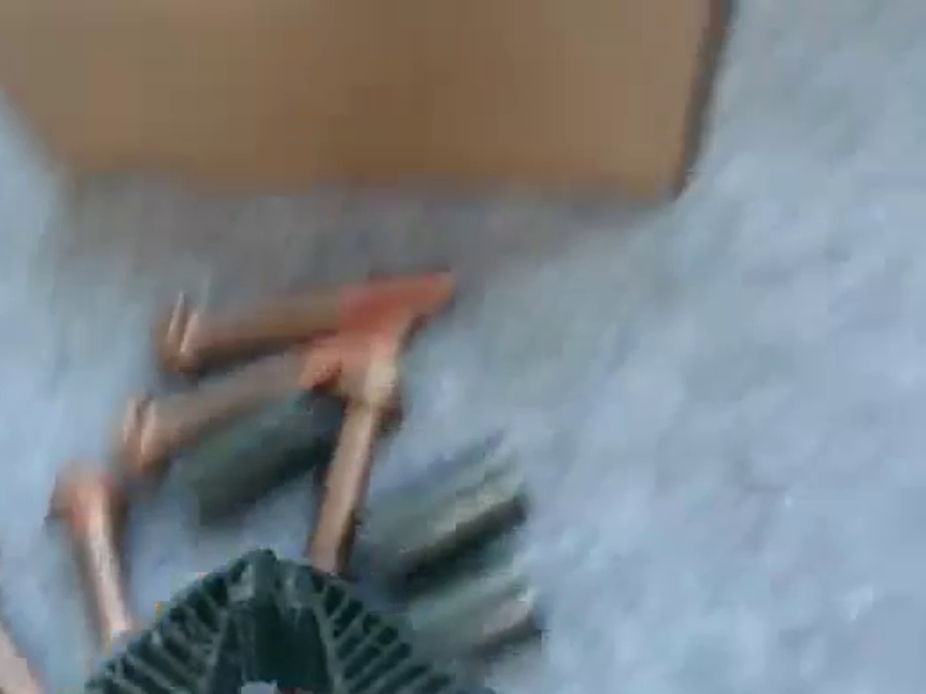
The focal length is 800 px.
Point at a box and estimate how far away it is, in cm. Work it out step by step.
Pixel: (220, 93)
Endpoints: (6, 98), (705, 98)
Size in pixels = 705 - 6 = 699 px
True size: about 17.9 cm
Distance = focal length * true size / size in pixels = 800 * 17.9 / 699 = 20.5 cm
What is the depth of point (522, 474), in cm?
18.0
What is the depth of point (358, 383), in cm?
18.4
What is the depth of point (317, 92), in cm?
19.3
